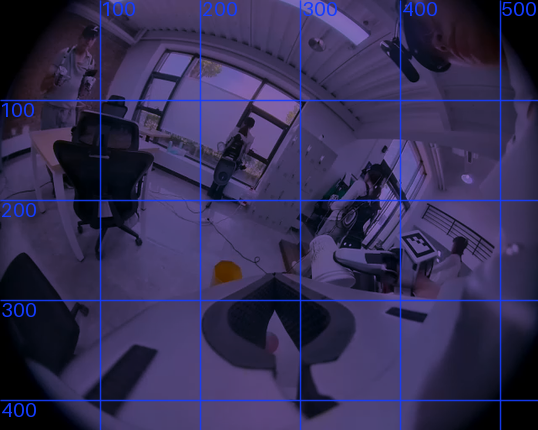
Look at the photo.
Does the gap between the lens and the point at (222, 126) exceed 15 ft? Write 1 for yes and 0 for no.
0
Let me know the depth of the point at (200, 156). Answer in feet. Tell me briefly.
The point at (200, 156) sits about 8.3 ft away.
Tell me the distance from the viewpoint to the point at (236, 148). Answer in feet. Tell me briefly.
I'd estimate 6.5 ft.
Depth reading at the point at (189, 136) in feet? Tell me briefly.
Depth: 7.5 ft.
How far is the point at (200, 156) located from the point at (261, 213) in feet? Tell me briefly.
6.4 ft or so.
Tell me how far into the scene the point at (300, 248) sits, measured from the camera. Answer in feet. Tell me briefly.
Somewhere near 7.3 ft.
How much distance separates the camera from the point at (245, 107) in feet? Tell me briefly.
About 7.2 ft.
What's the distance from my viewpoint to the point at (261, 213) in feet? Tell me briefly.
Its depth is about 8.1 ft.
